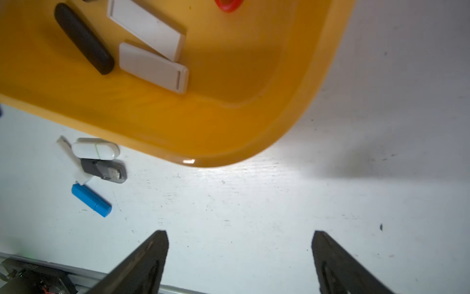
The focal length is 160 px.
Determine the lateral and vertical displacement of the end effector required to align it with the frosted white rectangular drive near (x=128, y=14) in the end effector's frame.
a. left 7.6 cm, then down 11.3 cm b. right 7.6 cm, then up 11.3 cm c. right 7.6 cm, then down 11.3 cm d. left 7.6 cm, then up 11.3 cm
d

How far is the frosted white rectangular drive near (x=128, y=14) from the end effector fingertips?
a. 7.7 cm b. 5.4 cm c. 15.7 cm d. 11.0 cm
c

